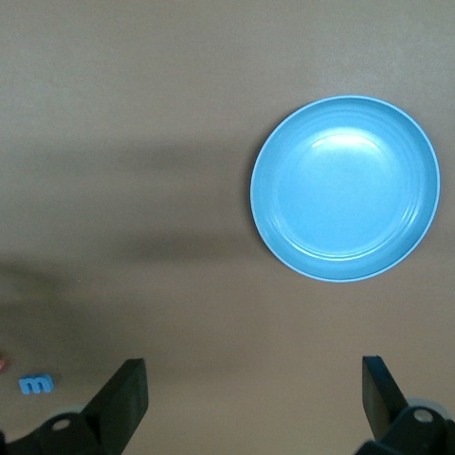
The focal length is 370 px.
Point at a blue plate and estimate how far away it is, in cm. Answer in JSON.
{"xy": [346, 184], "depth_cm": 39.7}
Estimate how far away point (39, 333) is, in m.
0.452
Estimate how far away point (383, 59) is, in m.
0.366
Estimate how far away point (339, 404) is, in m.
0.491
